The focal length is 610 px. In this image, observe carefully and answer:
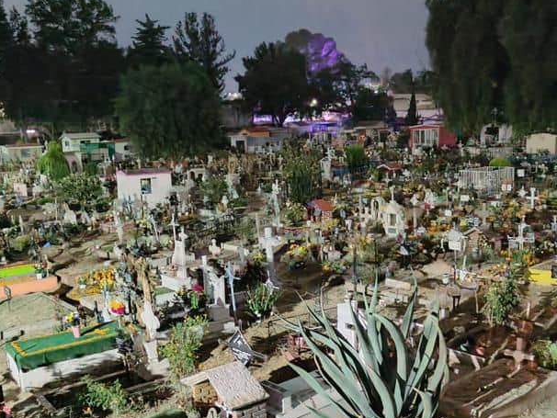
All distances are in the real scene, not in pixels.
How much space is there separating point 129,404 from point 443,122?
26773 mm

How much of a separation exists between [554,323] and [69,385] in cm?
642

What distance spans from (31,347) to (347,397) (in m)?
4.28

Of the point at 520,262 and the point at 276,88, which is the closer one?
the point at 520,262

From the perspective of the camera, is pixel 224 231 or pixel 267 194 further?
pixel 267 194

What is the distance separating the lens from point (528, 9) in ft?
21.2

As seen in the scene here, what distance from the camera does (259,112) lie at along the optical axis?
158 ft

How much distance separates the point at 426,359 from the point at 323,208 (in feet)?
37.4

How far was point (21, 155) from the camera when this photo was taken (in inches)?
1378

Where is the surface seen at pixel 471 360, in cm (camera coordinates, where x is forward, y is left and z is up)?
(696, -225, -177)

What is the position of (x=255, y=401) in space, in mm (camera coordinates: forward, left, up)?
(5242, 200, -1701)

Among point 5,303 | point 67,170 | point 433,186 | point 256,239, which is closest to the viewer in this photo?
point 5,303

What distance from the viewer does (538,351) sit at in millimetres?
6964

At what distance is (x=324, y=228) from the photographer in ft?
47.1

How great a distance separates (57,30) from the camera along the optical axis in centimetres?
4126

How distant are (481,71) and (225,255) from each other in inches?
272

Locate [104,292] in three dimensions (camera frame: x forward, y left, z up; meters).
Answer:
(9.19, 2.67, -1.28)

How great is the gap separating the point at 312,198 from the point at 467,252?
7.17 m

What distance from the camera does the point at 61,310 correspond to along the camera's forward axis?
979cm

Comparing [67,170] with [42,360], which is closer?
[42,360]

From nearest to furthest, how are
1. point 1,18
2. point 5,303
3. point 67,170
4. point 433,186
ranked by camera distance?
point 5,303 < point 433,186 < point 67,170 < point 1,18

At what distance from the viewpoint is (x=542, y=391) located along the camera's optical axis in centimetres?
594

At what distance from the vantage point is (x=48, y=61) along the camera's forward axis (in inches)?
1611
